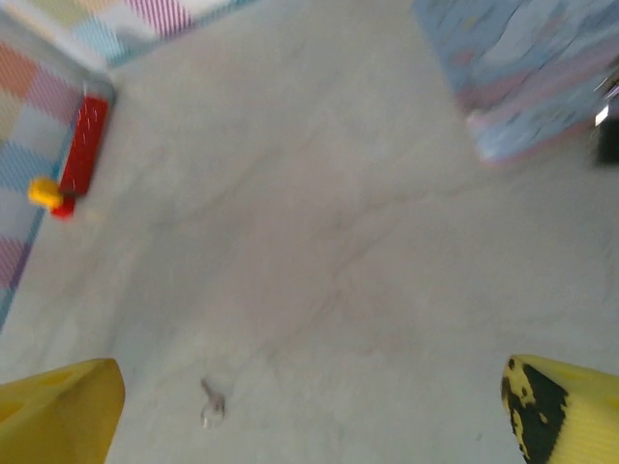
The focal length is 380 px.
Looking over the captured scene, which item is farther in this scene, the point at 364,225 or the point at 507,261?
the point at 364,225

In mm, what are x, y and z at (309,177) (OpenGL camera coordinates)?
(4, 57, -385)

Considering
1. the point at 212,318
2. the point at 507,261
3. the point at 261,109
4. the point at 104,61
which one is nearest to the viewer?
the point at 507,261

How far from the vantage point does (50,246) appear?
634 millimetres

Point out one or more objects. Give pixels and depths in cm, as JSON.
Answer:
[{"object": "pale box", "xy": [522, 67], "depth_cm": 22.5}, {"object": "key", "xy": [211, 405], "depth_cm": 35.8}]

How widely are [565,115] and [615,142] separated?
3.4 centimetres

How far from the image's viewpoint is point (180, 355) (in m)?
0.40

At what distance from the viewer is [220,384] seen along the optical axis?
360mm

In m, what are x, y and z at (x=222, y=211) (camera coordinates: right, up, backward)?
(-0.094, 0.025, -0.436)

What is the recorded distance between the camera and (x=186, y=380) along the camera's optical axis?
384 mm

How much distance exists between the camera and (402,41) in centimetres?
37.7

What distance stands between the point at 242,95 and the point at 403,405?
0.40 m

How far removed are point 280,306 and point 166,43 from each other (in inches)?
21.29

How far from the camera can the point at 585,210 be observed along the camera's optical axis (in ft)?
0.82

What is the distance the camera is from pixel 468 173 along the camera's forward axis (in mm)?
299

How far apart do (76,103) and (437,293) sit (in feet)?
2.83

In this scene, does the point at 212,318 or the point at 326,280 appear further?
the point at 212,318

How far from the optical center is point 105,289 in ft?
1.67
